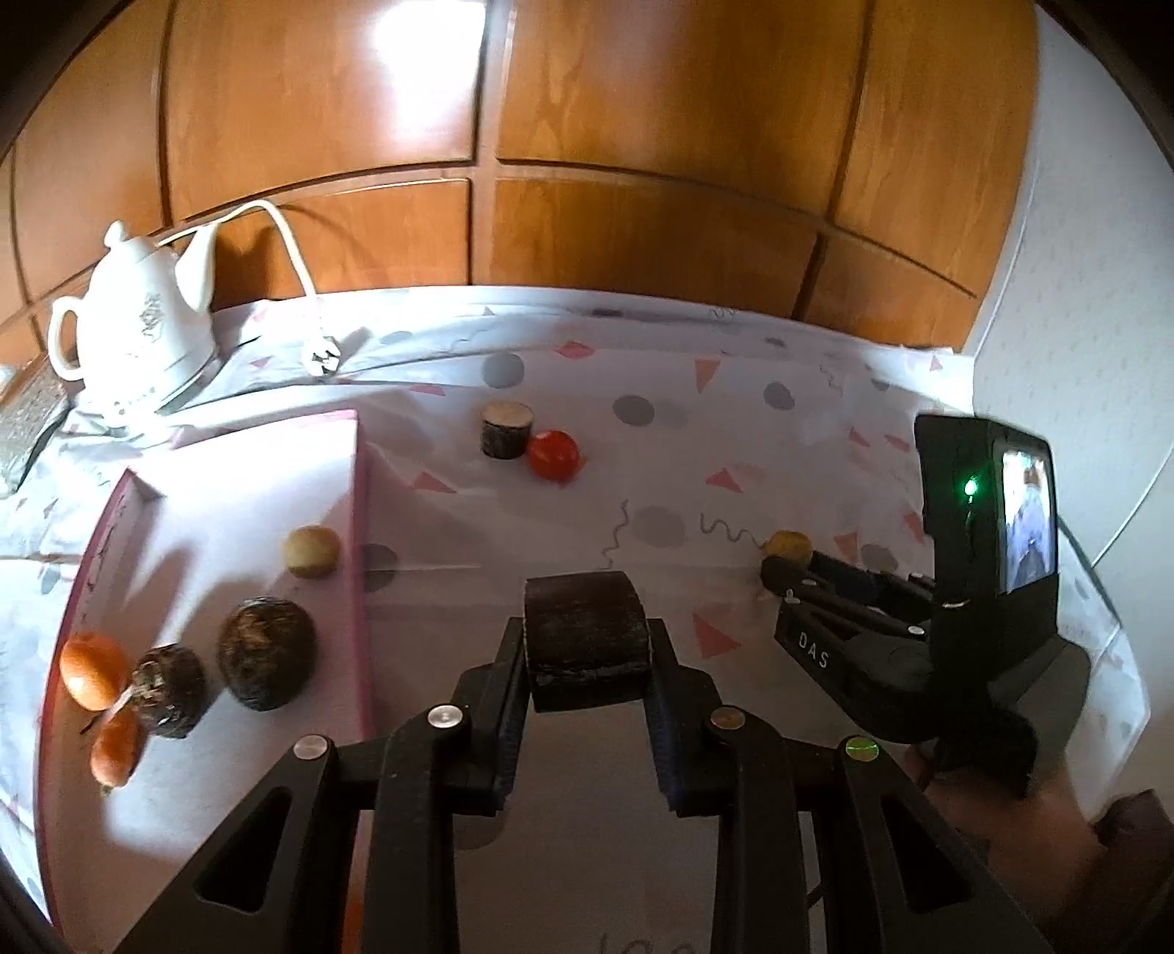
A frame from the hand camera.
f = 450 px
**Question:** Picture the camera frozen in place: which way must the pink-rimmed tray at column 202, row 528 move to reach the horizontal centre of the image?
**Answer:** Right.

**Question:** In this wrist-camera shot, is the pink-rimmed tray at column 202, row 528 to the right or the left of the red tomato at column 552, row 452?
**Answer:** Left.

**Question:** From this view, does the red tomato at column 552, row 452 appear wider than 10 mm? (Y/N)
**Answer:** Y.

